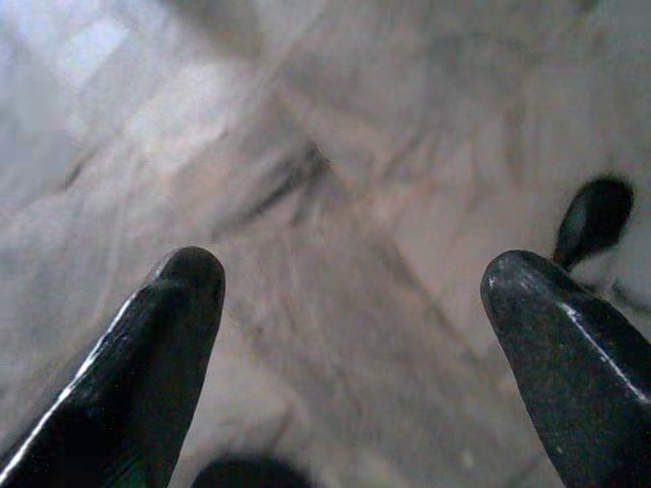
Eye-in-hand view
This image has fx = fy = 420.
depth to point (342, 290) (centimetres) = 67.8
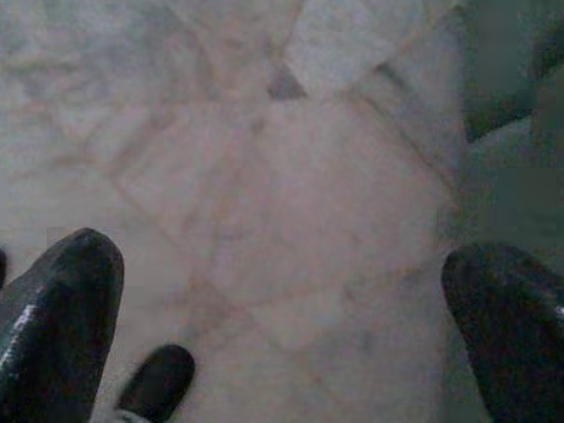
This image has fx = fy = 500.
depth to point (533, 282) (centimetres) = 8.1
